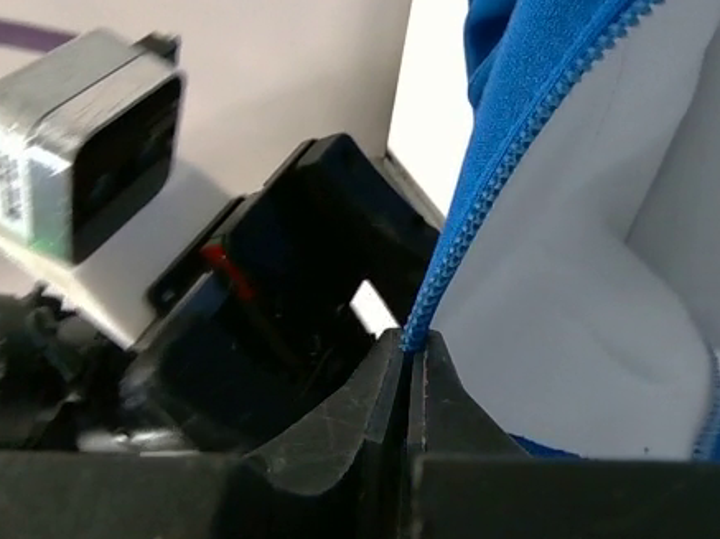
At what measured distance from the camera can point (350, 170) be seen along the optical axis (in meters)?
0.210

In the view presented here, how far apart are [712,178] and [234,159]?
1.586ft

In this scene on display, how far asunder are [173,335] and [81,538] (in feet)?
0.440

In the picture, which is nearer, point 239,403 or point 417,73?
point 239,403

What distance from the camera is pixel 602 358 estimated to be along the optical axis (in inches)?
8.67

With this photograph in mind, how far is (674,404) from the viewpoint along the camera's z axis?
0.741ft

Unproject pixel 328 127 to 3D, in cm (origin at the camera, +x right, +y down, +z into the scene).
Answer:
(-3.0, -14.4, 66.3)

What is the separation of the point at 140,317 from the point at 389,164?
0.501m

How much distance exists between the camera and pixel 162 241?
191 mm

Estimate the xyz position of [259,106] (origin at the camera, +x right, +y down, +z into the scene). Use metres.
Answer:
(-0.094, -0.156, 0.631)

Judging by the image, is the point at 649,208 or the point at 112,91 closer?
the point at 112,91

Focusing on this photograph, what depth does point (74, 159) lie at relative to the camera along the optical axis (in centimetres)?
15.1

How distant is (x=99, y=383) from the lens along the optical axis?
23.0 cm

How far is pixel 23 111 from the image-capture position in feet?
0.492

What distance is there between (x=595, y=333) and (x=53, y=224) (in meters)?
0.172

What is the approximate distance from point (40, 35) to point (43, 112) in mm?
467

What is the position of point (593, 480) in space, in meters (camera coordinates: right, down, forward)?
(0.012, 0.011, 0.032)

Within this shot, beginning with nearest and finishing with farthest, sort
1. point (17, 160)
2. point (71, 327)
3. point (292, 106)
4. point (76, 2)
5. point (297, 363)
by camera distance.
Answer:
point (17, 160)
point (297, 363)
point (71, 327)
point (76, 2)
point (292, 106)

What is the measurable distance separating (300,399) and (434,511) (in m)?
0.154

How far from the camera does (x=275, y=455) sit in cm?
7.9

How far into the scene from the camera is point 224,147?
646 mm

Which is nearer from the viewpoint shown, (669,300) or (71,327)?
(71,327)

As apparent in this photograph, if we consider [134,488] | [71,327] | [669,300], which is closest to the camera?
[134,488]
